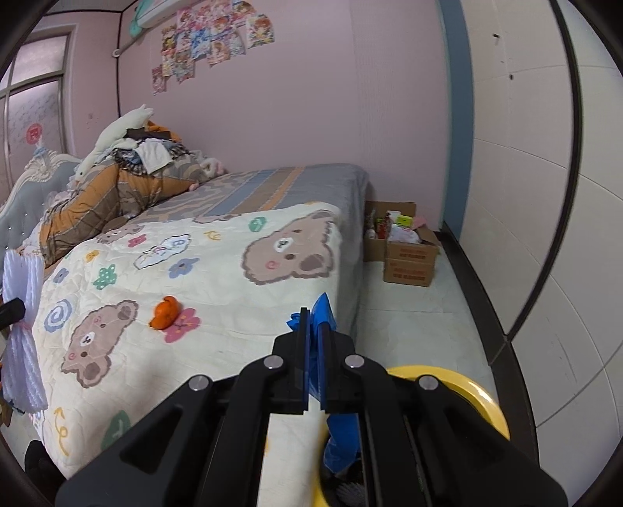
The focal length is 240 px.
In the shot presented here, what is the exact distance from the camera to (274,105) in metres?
1.429

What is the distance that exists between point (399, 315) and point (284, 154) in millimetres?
1302

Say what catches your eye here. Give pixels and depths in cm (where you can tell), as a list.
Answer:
- crumpled blue plastic scrap [323, 312]: 12.1 cm
- tiled wall [545, 234]
- yellow-rimmed trash bin [483, 394]: 22.8 cm

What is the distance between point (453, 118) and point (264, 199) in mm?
1284

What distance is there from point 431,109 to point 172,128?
2048mm

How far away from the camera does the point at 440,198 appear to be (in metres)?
1.532

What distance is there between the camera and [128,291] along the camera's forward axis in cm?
42.4

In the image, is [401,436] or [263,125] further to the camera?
[263,125]

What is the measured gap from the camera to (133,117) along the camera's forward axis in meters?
1.133

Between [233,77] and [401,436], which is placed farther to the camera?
[233,77]

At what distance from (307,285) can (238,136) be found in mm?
1634

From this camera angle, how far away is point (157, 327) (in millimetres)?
327

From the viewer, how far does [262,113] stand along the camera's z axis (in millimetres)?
1475

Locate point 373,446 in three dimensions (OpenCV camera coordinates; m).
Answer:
(0.015, 0.048, 0.043)

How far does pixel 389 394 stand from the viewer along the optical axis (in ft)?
0.201

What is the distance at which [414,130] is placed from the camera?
4.371ft

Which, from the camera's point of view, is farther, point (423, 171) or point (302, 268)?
point (423, 171)

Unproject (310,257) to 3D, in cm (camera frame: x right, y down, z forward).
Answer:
(-0.4, 0.8, 41.4)
